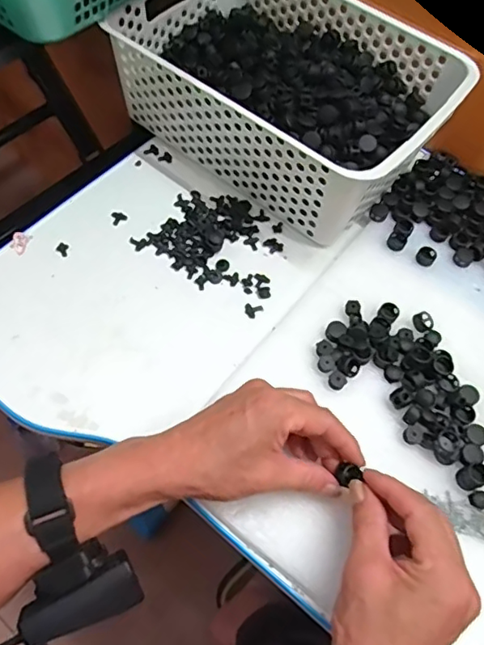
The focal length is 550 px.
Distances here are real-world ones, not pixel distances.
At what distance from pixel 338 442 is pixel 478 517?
121 millimetres

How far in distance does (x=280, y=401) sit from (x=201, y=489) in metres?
0.077

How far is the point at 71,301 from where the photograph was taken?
482 millimetres

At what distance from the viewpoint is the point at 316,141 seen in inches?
19.00

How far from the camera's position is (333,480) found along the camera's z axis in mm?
393

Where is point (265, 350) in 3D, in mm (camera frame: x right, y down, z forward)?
(19, 23, 466)

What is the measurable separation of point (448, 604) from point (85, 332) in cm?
32.7

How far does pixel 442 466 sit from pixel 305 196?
24.6 centimetres

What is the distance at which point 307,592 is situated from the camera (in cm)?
38.5

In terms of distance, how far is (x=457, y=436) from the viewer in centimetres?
42.6

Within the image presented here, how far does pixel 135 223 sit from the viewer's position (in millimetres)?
521

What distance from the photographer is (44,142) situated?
1398mm

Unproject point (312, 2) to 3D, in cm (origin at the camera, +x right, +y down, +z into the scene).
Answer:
(7.3, -33.0, 56.5)

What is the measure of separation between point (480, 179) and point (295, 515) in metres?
0.392

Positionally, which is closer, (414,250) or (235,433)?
(235,433)

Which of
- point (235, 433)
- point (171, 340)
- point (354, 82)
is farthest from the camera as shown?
point (354, 82)

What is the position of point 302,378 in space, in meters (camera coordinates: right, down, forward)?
(0.049, 0.045, 0.450)

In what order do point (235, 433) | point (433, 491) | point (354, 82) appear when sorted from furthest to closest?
point (354, 82), point (433, 491), point (235, 433)

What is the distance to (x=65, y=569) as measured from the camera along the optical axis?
32.8cm

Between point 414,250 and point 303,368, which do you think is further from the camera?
point 414,250

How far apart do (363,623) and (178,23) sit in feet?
1.891

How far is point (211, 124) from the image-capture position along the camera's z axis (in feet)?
1.626

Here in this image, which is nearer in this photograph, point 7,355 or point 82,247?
point 7,355
